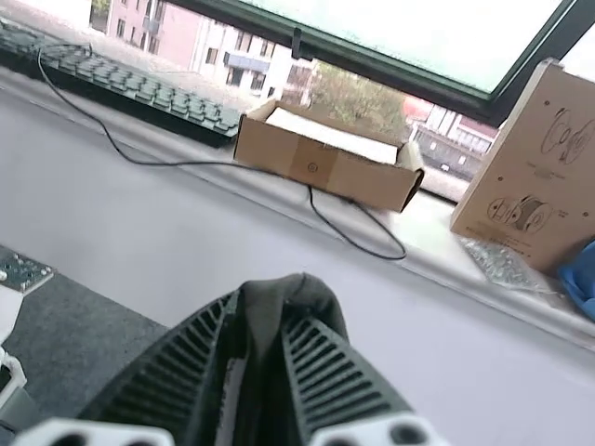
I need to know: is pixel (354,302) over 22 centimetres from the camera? yes
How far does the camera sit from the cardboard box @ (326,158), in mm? 591 millimetres
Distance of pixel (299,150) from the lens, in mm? 593 millimetres
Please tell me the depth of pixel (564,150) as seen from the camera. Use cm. 55.8 centimetres
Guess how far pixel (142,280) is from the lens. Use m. 0.567 metres
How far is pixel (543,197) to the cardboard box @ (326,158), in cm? 30.6 centimetres
